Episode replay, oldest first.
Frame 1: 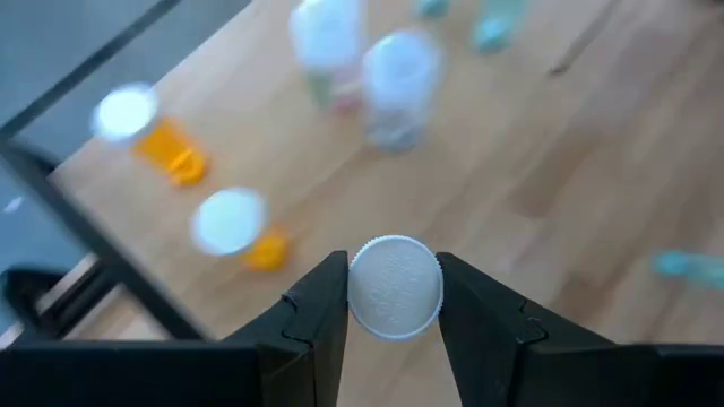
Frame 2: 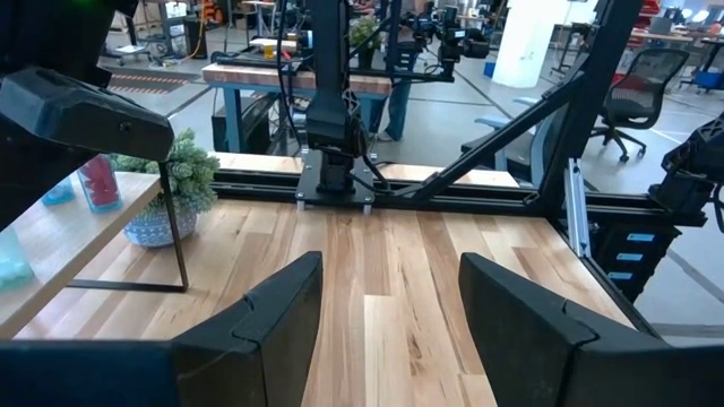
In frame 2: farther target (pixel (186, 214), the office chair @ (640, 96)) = office chair @ (640, 96)
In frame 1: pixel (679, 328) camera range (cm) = 31.6
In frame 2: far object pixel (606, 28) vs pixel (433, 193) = pixel (433, 193)
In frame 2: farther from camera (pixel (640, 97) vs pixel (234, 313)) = pixel (640, 97)
